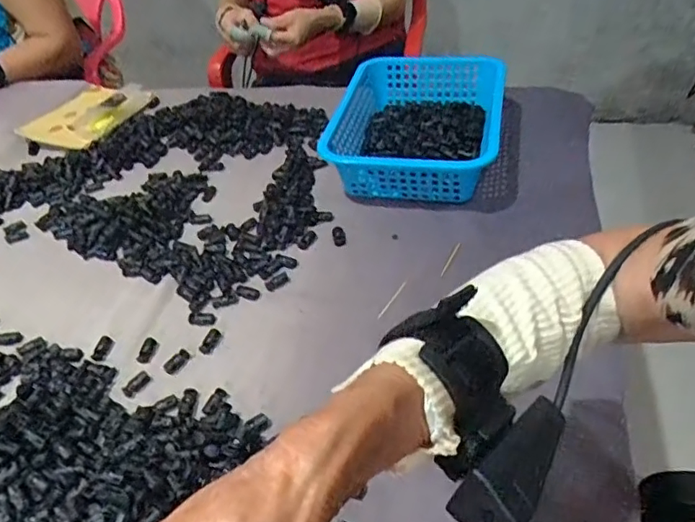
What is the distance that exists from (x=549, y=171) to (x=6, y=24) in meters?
1.133

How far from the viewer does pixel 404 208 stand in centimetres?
71.5

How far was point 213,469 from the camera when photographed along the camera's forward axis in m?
0.445

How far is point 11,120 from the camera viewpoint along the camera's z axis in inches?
38.77

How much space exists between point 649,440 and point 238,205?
0.552m

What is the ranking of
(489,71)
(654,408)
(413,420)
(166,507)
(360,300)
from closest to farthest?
1. (413,420)
2. (166,507)
3. (654,408)
4. (360,300)
5. (489,71)

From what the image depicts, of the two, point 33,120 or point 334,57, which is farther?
point 334,57

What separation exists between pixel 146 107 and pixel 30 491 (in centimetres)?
74.5

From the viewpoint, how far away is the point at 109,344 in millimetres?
586

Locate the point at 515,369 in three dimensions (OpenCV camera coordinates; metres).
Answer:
(0.080, 0.052, 0.263)

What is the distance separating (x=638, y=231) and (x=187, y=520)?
264 mm

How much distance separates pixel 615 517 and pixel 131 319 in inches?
19.66

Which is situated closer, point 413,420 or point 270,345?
point 413,420

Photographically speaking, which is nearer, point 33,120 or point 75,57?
point 33,120

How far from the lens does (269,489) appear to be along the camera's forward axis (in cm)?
18.3

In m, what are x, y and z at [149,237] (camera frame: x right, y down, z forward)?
(-0.257, -0.030, 0.717)

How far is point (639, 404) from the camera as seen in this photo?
0.521 meters

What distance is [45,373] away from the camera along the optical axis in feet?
1.854

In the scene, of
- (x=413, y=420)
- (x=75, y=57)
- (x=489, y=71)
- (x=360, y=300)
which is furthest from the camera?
(x=75, y=57)

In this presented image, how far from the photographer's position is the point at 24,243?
74.5 cm

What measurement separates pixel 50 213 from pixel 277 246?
1.189 ft

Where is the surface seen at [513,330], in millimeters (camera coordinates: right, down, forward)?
(80, 33, 266)

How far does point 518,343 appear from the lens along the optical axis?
265mm
